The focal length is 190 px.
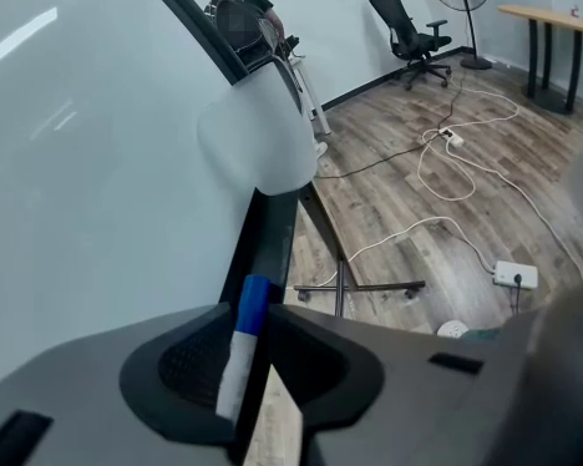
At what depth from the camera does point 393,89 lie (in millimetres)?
1763

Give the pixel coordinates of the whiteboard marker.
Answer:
(241,344)

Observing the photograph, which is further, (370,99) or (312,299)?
(370,99)

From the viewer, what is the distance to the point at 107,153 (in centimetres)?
6.5

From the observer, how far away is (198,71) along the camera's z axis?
0.427 ft

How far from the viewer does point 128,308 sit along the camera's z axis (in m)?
0.07

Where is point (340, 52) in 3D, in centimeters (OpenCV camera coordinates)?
(66.9, -199.4, 160.4)

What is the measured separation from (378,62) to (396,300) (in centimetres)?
256.1

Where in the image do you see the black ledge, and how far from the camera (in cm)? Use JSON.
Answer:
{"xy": [272, 237], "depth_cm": 15.9}

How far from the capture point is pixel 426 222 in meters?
0.96

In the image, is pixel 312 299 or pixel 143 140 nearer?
pixel 143 140

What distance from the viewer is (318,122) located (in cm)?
205.4

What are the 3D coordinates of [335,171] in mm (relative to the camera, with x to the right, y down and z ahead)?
(369, -491, 1487)

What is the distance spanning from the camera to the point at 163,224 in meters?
0.10

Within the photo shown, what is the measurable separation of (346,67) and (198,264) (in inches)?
104.23

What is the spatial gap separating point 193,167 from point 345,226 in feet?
3.76

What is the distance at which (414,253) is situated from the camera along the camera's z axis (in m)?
0.92

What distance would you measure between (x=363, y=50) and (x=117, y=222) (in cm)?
276.2

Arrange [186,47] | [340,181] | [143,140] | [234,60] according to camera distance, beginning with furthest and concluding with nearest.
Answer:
1. [340,181]
2. [234,60]
3. [186,47]
4. [143,140]
